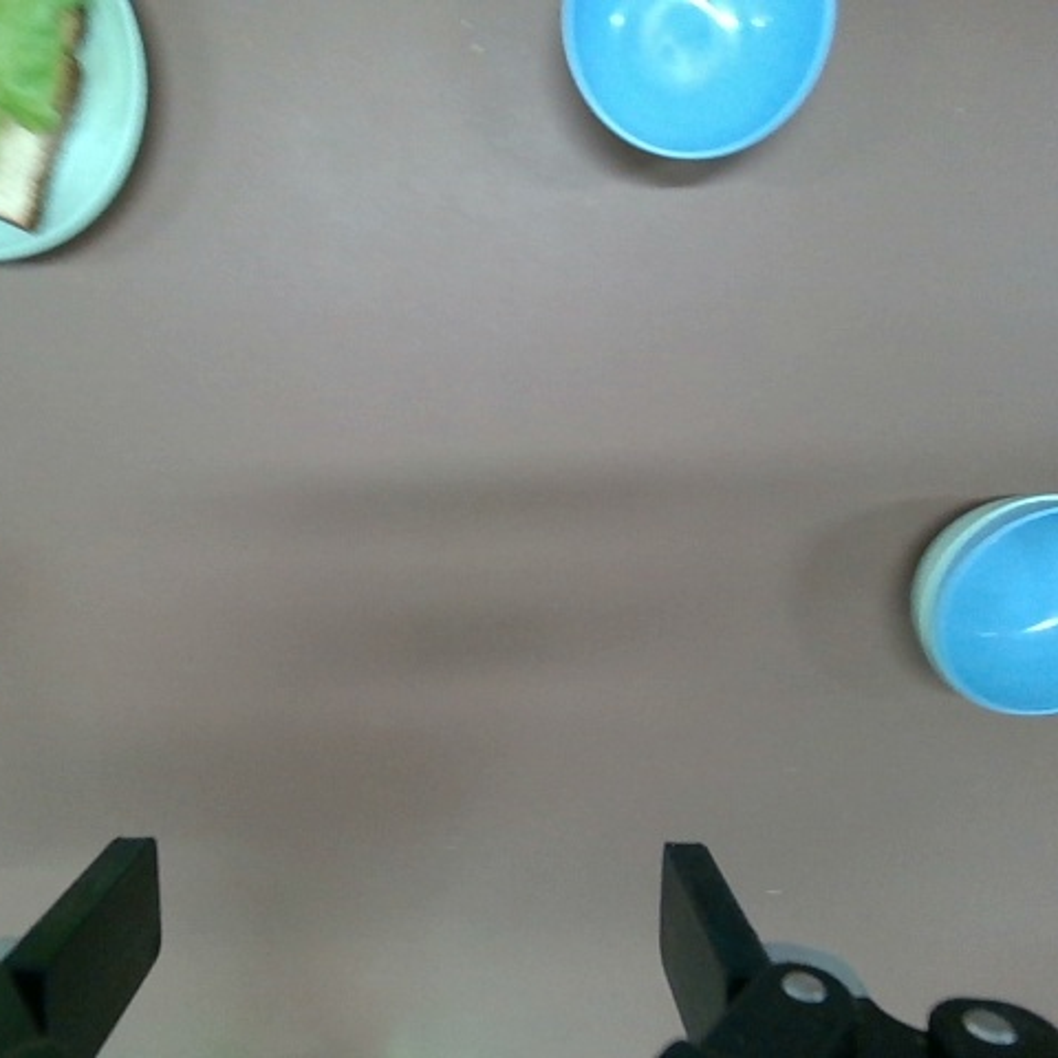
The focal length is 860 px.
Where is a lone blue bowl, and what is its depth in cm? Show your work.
Position in the image: (699, 69)
Opposite edges: (574, 80), (816, 80)
Span in the image = 816 - 574 = 242 px
Actual span ≈ 12.3 cm
Distance = focal length × actual span / span in the image = 860 × 12.3 / 242 = 43.7 cm
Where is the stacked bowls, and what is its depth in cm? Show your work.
Position in the image: (1045, 602)
Opposite edges: (1038, 494), (1038, 715)
Span in the image = 715 - 494 = 221 px
Actual span ≈ 13.2 cm
Distance = focal length × actual span / span in the image = 860 × 13.2 / 221 = 51.4 cm
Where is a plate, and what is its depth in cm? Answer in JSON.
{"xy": [109, 133], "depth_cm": 47.9}
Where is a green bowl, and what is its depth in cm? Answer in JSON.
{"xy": [933, 591], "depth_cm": 51.7}
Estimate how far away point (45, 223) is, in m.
0.49
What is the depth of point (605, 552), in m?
0.55
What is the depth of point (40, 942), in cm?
11.6
